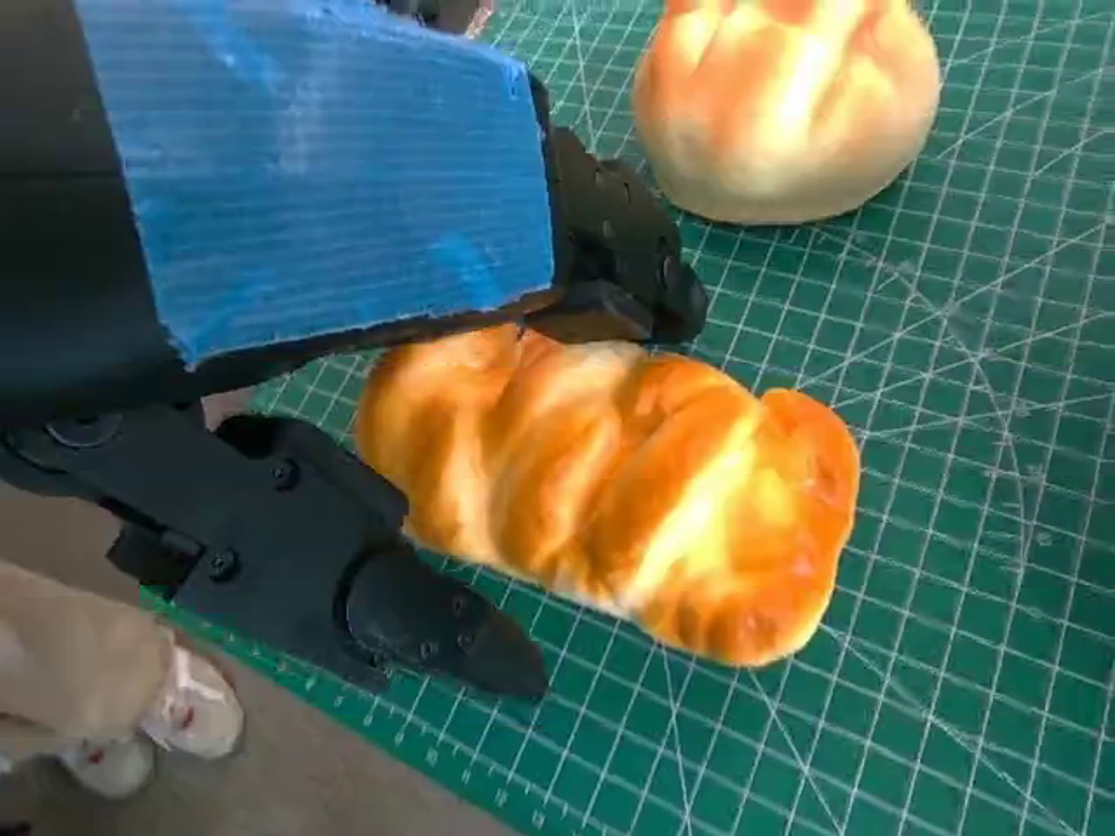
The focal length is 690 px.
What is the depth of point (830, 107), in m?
0.162
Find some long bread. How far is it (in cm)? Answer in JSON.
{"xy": [610, 490], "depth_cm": 13.2}
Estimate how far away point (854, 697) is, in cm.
14.6
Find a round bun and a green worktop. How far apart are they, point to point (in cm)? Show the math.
Round bun: pixel (784, 105), depth ≈ 16.2 cm
Green worktop: pixel (976, 577), depth ≈ 14.9 cm
Offset across the image ≈ 11.6 cm
Depth offset = 16.2 - 14.9 = 1.3 cm
Straight-line distance = √(offset across the image² + depth offset²) = √(11.6² + 1.3²) = 11.7 cm
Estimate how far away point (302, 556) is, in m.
0.086
